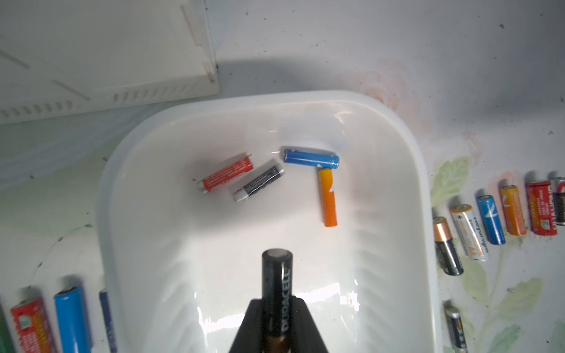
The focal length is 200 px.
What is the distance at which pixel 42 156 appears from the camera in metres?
0.139

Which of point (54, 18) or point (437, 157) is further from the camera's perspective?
point (437, 157)

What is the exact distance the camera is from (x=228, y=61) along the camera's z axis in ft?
0.487

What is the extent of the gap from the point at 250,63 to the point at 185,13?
7.2cm

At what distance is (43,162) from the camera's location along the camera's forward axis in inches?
5.50

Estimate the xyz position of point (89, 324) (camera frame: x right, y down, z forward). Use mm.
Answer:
(-141, 97, 148)

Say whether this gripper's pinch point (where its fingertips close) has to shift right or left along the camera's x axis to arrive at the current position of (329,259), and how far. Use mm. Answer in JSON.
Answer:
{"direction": "right", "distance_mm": 43}

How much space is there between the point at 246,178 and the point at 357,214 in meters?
0.097

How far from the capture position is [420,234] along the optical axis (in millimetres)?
109

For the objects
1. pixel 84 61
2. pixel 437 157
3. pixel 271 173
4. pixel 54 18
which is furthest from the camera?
pixel 437 157

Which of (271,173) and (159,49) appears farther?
(271,173)

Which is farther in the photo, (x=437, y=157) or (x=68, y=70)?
(x=437, y=157)

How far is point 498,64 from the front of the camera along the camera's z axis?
0.177 metres

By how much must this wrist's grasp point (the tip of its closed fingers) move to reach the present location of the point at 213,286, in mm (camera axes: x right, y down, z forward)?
(-49, 21, 56)

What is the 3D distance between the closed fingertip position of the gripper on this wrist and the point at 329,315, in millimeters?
98

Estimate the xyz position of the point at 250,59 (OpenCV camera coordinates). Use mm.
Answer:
(-20, -91, 150)

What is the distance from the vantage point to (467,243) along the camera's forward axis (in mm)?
177

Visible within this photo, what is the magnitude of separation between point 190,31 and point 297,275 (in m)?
0.162

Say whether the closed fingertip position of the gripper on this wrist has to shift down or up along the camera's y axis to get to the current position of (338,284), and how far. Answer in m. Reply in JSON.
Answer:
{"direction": "down", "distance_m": 0.026}

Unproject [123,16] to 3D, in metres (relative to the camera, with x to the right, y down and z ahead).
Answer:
(-0.061, -0.063, 0.078)

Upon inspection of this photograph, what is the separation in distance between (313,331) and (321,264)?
3.89 inches

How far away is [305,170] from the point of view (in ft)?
0.520

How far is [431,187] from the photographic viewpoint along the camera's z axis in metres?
0.175

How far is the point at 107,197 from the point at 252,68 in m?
0.123

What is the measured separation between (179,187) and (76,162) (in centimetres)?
7.3

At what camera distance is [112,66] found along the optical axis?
103 millimetres

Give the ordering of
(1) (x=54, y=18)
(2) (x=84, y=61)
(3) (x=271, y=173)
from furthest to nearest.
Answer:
(3) (x=271, y=173)
(2) (x=84, y=61)
(1) (x=54, y=18)
